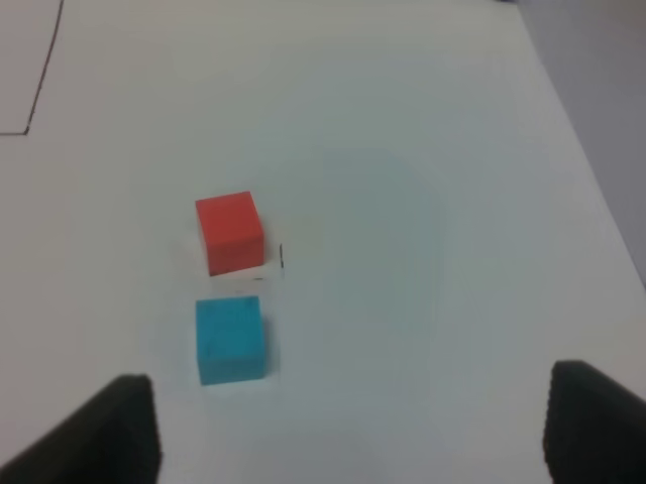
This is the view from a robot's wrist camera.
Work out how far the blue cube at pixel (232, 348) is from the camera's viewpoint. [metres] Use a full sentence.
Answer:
The distance from the camera to the blue cube at pixel (232, 348) is 0.371 m.
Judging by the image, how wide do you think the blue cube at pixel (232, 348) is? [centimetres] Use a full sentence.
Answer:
A gripper closing on the blue cube at pixel (232, 348) needs an opening of about 4.0 cm.
